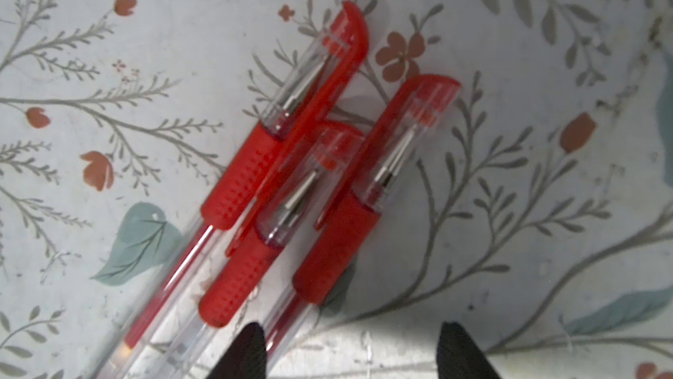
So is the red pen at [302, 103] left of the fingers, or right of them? left
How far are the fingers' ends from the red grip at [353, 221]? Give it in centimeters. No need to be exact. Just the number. 3
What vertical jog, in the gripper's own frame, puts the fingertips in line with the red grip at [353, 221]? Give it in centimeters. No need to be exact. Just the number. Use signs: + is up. 3
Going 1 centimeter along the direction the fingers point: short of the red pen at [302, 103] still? yep
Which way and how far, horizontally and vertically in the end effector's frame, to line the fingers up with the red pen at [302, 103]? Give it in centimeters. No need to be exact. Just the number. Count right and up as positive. [-1, 5]
